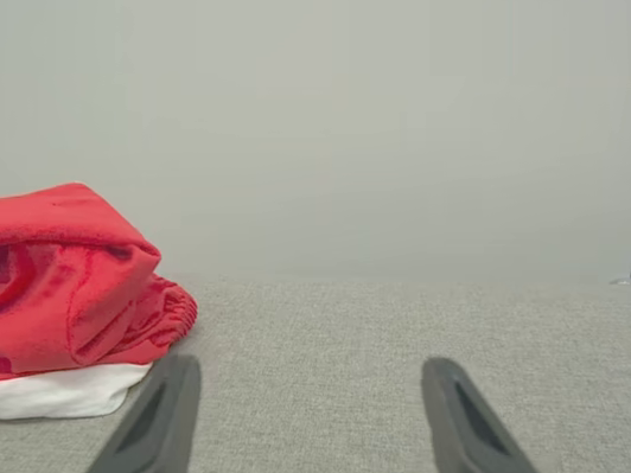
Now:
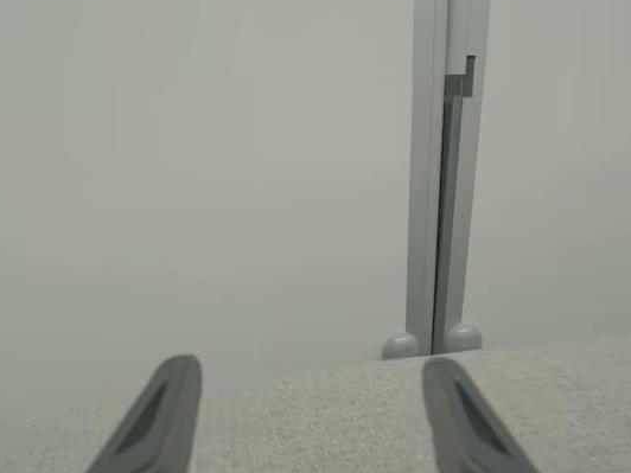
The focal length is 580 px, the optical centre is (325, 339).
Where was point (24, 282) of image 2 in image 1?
[343, 197]
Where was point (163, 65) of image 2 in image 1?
[479, 43]
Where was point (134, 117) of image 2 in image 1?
[449, 82]
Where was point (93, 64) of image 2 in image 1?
[428, 40]
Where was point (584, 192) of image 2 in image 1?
out of view
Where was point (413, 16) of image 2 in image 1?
out of view
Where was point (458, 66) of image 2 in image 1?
out of view
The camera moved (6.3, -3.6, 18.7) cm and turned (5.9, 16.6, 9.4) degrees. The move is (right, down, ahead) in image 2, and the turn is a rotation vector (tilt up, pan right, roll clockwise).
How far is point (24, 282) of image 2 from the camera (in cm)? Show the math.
Match in image 1: (343, 197)
Lens distortion: small
Without the rotation = (343, 197) rotated by (-5.9, -16.6, -9.4) degrees = (154, 268)
Disparity in x = 154 - 24 = 130 px
Pixels from centre = 154 - 325 = -171 px
Depth = (focal length * move right - pixels from centre * move ahead) / disparity = (580 * 6.3 - (-171) * 18.7) / 130 = (3654 - (-3197.7)) / 130 = 6851.7 / 130 = 52.7 cm
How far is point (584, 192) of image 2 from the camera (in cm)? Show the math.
Match in image 1: out of view, so can't triangulate
Depth ~ 57.8 cm
